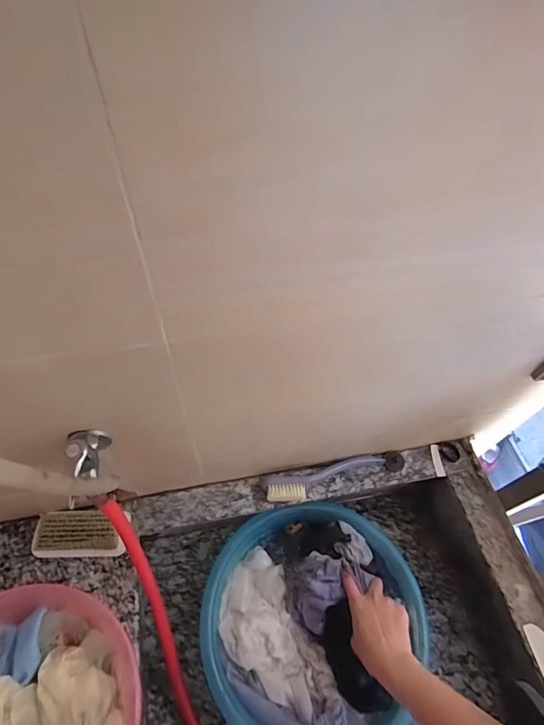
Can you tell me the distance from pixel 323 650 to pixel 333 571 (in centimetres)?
11.1

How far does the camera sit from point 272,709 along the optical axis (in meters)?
0.58

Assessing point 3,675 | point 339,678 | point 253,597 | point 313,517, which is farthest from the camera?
point 313,517

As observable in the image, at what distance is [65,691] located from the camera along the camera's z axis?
1.466 ft

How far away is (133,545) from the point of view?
0.54 m

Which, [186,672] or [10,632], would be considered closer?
[10,632]

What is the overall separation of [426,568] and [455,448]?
25.3 cm

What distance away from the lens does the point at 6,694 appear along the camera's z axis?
0.44m

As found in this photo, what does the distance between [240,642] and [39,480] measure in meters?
0.47

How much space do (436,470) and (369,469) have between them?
127 mm

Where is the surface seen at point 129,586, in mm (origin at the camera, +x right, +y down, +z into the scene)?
(-213, 334, 594)

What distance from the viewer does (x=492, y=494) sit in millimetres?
705

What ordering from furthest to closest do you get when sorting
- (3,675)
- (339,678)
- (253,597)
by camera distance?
(253,597) → (339,678) → (3,675)

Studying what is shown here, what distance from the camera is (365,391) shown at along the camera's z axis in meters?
0.75

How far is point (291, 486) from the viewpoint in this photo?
659mm

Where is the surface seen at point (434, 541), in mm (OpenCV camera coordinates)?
(334, 367, 820)

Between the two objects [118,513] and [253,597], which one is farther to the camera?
[253,597]

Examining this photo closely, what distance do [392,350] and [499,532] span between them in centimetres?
35.2

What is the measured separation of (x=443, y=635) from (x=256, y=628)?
35.7 cm

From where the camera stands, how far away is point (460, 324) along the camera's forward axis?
64.5 centimetres

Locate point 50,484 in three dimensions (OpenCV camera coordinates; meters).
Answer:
(-0.186, 0.103, 0.335)

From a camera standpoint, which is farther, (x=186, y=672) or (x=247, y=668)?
(x=186, y=672)

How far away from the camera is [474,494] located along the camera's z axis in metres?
0.71
